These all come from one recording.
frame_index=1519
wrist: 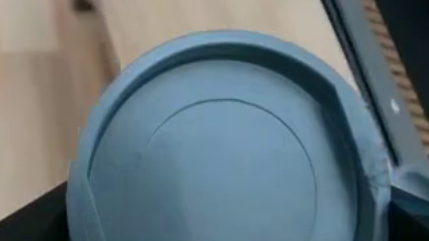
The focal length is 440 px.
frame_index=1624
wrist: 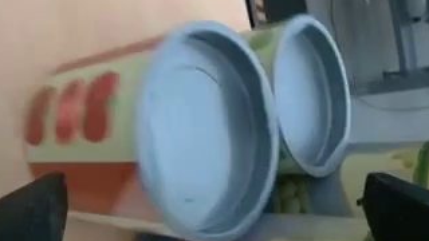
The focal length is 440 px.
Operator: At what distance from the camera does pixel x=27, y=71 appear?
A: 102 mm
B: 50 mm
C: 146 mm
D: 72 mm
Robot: C
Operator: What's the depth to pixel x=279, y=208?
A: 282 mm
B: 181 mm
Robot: B
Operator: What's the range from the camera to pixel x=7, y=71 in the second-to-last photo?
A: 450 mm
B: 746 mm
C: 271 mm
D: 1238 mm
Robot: C
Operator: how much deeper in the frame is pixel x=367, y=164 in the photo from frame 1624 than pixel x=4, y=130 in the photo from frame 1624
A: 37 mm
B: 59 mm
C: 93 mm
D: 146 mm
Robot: A
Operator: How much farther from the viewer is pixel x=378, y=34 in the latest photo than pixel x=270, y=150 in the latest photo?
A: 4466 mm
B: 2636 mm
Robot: B
